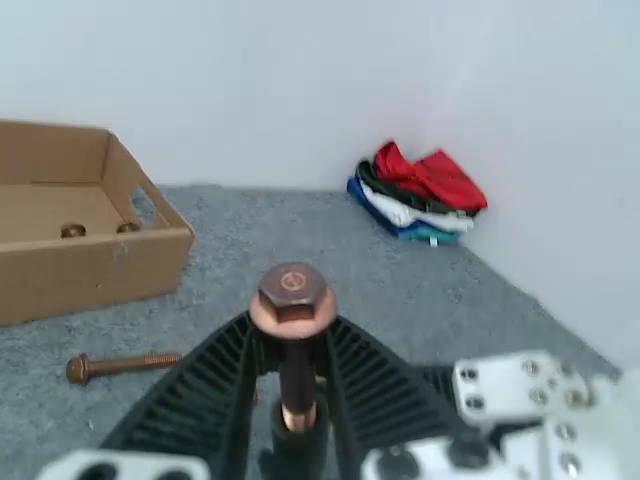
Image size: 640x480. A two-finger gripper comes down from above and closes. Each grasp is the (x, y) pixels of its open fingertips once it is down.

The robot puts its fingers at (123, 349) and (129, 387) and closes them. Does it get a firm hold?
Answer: Yes

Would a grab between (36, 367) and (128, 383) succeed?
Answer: No

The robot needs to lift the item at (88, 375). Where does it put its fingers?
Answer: [[120, 350], [127, 386]]

